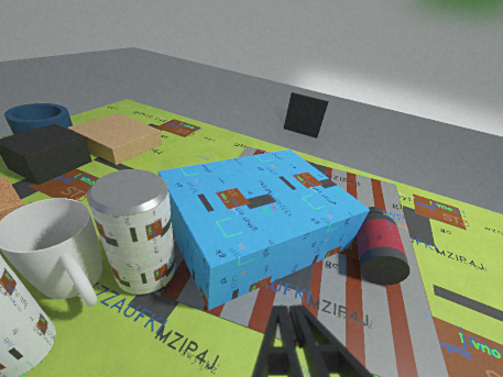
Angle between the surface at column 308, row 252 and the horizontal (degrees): 90
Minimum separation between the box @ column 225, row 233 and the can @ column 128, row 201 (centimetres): 1.2
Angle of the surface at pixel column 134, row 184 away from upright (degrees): 90
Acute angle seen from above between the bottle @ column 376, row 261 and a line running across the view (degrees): 76
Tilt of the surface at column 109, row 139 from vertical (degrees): 90
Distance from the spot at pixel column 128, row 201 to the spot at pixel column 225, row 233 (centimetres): 9.6
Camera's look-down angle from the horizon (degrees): 35
